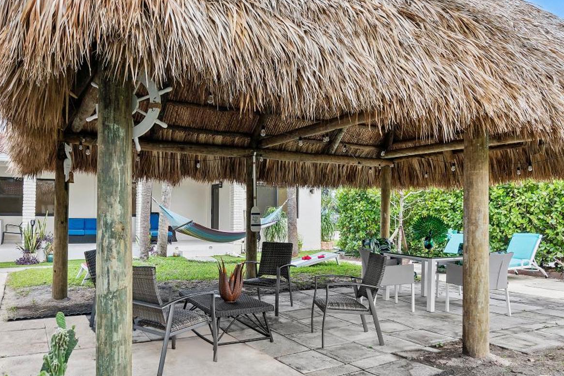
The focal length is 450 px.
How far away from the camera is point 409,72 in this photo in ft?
10.3

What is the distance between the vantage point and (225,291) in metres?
3.68

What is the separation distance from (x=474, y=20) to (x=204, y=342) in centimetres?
353

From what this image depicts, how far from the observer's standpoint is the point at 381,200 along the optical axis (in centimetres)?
754

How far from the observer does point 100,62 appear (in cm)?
221

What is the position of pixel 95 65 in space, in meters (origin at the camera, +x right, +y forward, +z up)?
(-1.19, 2.78, 0.77)

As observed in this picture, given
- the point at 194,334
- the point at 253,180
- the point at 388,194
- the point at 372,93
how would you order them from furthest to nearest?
the point at 388,194, the point at 253,180, the point at 194,334, the point at 372,93

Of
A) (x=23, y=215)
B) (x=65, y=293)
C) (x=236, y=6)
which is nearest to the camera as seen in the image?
(x=236, y=6)

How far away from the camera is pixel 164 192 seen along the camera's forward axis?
1071 cm

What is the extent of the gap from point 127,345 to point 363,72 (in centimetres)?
211

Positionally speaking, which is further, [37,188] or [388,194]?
[37,188]

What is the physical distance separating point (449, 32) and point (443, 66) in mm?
417

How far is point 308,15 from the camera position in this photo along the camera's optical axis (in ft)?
9.18

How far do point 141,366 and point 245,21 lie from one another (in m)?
2.46

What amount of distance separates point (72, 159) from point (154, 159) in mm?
1238

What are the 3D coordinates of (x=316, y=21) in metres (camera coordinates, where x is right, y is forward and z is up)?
(0.20, 2.81, 1.02)

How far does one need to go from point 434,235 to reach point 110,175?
15.8 feet

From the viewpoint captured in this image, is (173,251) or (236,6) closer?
(236,6)

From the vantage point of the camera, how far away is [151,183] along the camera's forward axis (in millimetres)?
11050

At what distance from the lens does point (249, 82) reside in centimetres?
252

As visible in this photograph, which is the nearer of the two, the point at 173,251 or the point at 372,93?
the point at 372,93

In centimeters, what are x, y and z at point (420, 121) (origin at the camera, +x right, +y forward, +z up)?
(102, 345, 49)

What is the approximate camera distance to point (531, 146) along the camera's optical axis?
581cm
